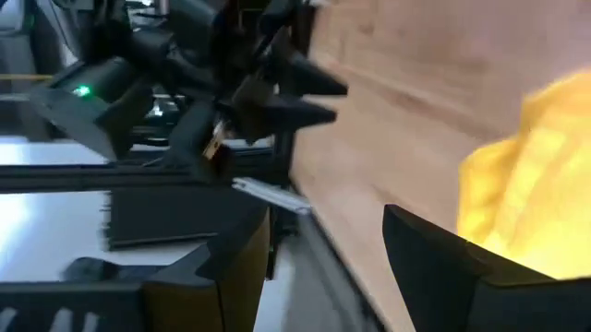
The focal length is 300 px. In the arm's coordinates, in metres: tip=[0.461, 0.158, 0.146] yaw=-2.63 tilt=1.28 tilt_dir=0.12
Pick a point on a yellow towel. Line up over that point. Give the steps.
Yellow towel: pixel (524, 211)
Where the gripper would land: (589, 205)
Gap right in the image: about -0.027 m
Gap up in the image: about -0.007 m
Image right, in the arm's axes = (cos(yaw), sin(yaw)) = (cos(-2.63), sin(-2.63)) = (-0.872, -0.490)
Image up, in the arm's axes = (-sin(yaw), cos(yaw)) = (0.490, -0.872)
Move = gap right * image right + gap up * image up = -0.027 * (-0.872, -0.490) + (-0.007) * (0.490, -0.872) = (0.020, 0.019) m
New position = tip + move = (0.461, 0.158) + (0.020, 0.019) = (0.481, 0.177) m
Distance to move = sqrt(0.020^2 + 0.019^2) = 0.028 m
Lined up before the move (within 0.02 m)? 0.028 >= 0.02, so no
